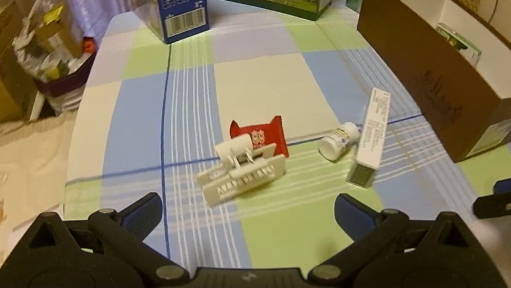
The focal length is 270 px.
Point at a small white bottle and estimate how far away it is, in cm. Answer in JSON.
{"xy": [346, 135], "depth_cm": 28.6}
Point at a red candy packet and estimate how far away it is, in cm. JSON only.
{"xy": [266, 133], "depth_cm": 28.9}
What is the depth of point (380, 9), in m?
0.398
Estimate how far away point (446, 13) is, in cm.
45.7
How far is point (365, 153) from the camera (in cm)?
25.1
